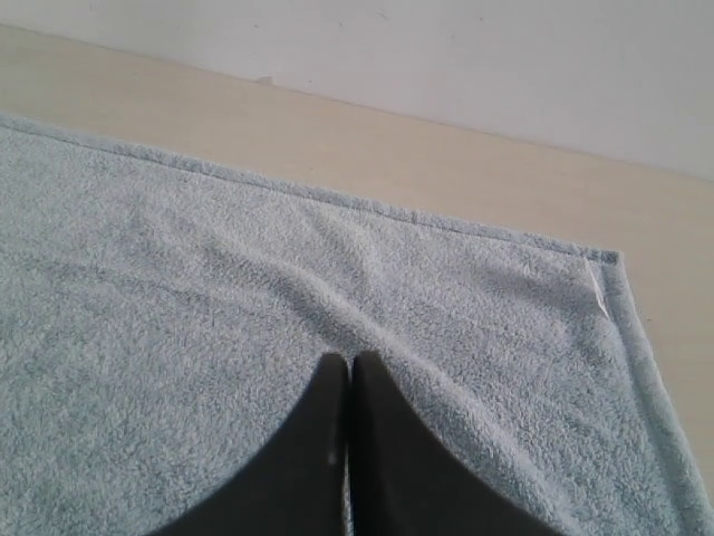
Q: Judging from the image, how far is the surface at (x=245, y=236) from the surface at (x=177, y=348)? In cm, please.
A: Straight line: 12.1 cm.
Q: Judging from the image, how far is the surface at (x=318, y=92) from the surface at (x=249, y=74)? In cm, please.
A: Straight line: 9.0 cm.
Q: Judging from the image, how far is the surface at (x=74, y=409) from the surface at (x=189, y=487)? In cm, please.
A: Straight line: 7.7 cm.
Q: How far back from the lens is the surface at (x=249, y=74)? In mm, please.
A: The surface at (x=249, y=74) sits about 687 mm away.
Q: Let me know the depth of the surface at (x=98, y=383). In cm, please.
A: The surface at (x=98, y=383) sits about 30.2 cm away.
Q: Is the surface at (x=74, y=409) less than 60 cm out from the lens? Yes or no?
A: Yes.
